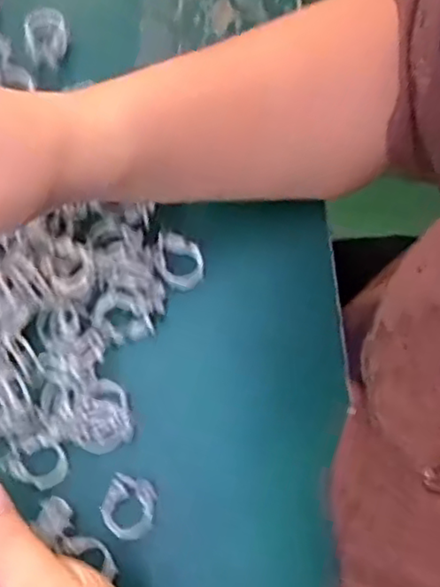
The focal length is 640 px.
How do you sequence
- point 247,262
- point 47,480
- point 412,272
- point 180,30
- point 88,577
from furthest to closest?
point 180,30
point 247,262
point 47,480
point 412,272
point 88,577

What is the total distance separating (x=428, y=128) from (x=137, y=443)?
0.213 m

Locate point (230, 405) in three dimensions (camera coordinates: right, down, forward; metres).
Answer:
(0.006, 0.062, 0.350)

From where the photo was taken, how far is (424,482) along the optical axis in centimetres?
23.9

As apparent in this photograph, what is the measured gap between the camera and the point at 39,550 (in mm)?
246

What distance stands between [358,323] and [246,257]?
0.340ft

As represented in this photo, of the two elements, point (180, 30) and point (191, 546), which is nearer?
point (191, 546)

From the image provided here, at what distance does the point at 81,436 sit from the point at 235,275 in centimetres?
12.1

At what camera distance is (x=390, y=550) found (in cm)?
24.0

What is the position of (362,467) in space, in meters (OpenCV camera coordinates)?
(0.063, 0.078, 0.280)

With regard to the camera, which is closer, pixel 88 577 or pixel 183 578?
pixel 88 577

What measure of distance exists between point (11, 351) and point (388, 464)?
0.194 meters

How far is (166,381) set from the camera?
0.348 m

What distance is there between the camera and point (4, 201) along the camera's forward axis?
0.246 meters

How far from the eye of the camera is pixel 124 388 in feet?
1.127

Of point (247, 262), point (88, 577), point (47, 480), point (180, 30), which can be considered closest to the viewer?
point (88, 577)

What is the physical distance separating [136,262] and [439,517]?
203mm

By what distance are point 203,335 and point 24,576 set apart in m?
0.160

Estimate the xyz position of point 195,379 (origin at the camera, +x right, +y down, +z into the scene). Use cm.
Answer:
(-1.4, 4.8, 35.0)

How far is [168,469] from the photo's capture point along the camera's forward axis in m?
0.337

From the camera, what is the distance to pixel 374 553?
249mm

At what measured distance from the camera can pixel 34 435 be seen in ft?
1.081

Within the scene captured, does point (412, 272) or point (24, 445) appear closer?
point (412, 272)
